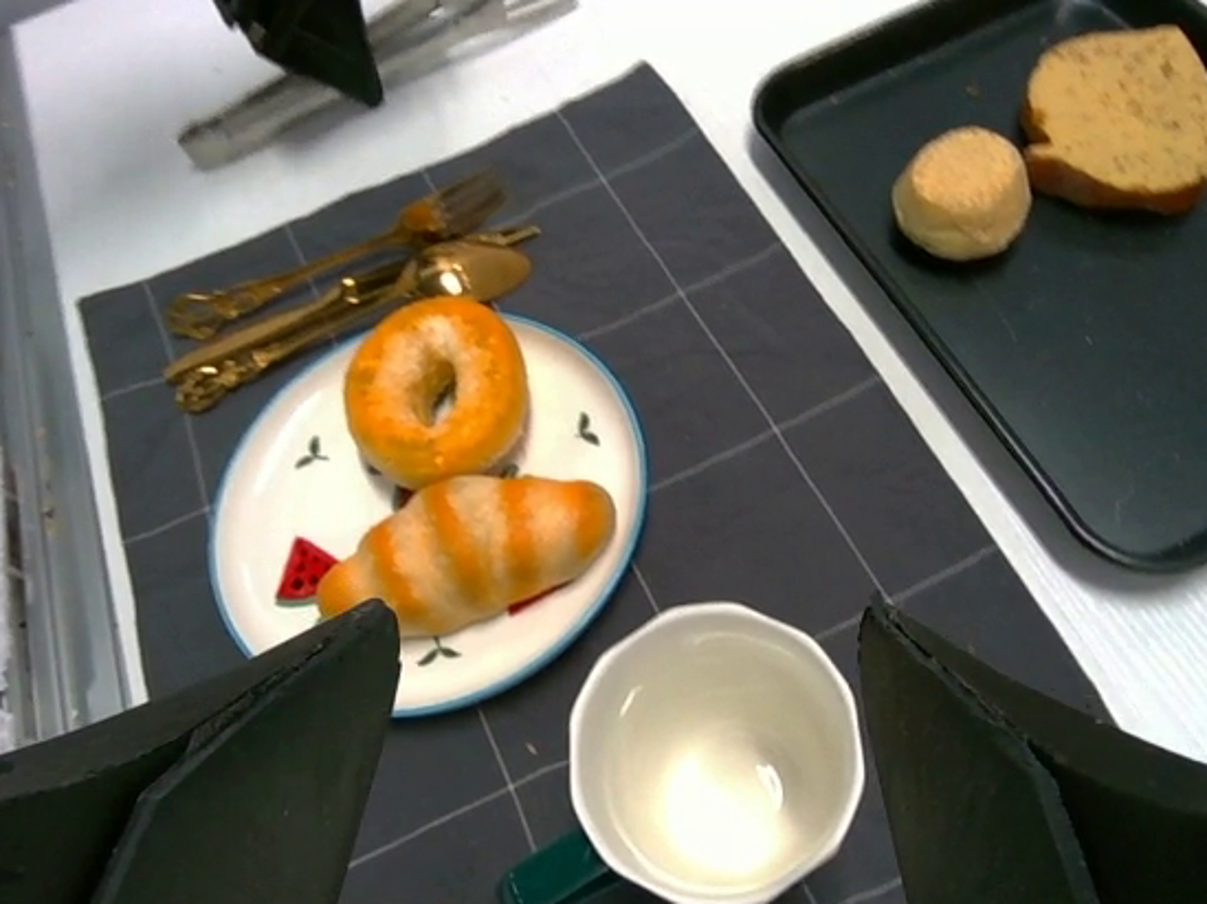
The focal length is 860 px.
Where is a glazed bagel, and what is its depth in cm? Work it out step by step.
Location: (436, 348)
Endpoints: (349, 413), (523, 367)
Size in the image = sqrt((523 - 349)^2 + (413 - 367)^2) = 180 px
Actual size ≈ 8.1 cm
Distance = focal length * actual size / size in the image = 860 * 8.1 / 180 = 38.7 cm
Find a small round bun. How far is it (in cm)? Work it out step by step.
Location: (964, 190)
Endpoints: (893, 194), (1030, 194)
Size in the image = 1030 - 893 = 137 px
Actual size ≈ 6.4 cm
Distance = focal length * actual size / size in the image = 860 * 6.4 / 137 = 40.2 cm
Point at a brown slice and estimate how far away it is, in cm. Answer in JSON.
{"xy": [1120, 119], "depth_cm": 43.0}
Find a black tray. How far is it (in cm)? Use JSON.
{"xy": [1164, 366], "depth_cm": 39.4}
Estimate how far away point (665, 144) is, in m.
0.494
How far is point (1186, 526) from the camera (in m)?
0.361
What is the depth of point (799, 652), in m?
0.252
